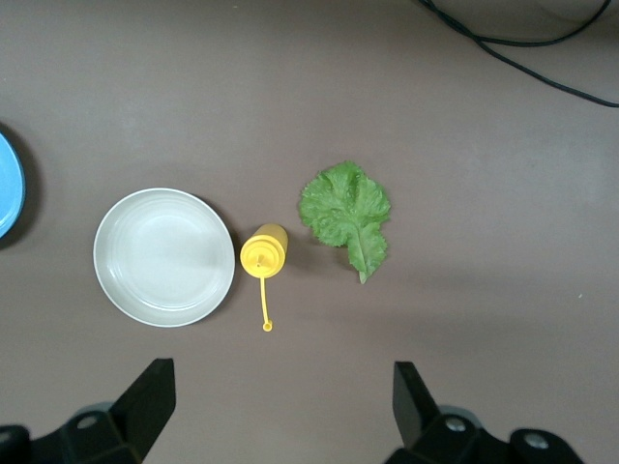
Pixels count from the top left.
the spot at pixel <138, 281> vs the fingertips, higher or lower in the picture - Higher.
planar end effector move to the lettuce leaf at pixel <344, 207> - Right 6.0 cm; up 5.4 cm.
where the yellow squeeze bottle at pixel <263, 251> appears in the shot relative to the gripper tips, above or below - Above.
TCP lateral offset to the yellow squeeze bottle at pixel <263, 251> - Left 3.7 cm.
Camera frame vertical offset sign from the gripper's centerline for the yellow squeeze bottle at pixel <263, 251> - Up.
